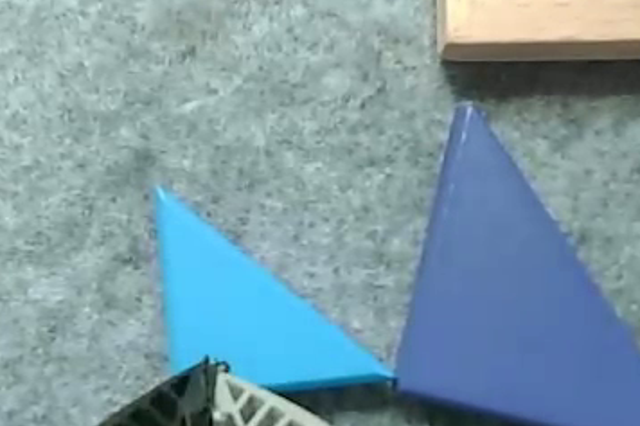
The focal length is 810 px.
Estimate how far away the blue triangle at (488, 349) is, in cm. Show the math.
Physical size ≈ 3.1 cm
Endpoints: (421, 395), (593, 279)
Apparent size = √((593 − 421)² + (395 − 279)²) = 207 px
Depth = focal length × physical size ÷ apparent size = 810 × 3.1 ÷ 207 = 12.1 cm
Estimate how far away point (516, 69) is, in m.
0.135
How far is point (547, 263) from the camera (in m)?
0.123
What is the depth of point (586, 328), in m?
0.121
